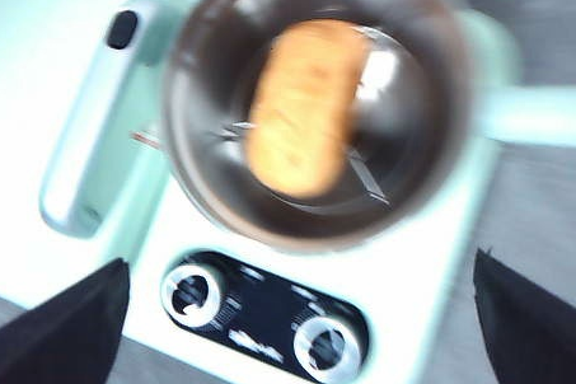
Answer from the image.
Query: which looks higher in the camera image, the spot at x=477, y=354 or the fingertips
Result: The fingertips are higher in the camera image.
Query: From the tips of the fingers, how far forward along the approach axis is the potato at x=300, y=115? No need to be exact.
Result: The fingertips would come level with the potato at x=300, y=115 after a forward move of 16 centimetres.
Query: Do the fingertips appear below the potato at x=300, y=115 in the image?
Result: Yes.
